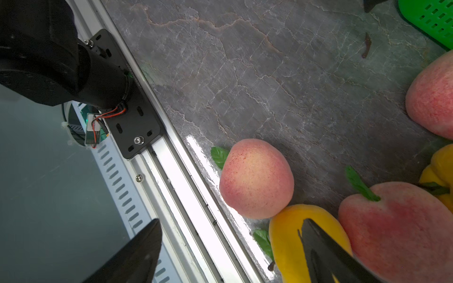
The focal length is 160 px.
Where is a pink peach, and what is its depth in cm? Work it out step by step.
Position in the image: (256, 178)
Edges: (226, 160), (289, 202)
Span in pixels = sqrt((289 - 226)**2 + (202 - 160)**2) = 76 px
Physical span ~ 6.9 cm
Distance = focal length * physical span / span in pixels = 160 * 6.9 / 76 = 14.5 cm
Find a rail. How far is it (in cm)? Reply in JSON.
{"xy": [181, 196], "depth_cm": 22.1}
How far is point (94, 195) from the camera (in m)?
0.244
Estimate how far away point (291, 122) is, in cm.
20.7
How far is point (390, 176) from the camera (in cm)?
18.1
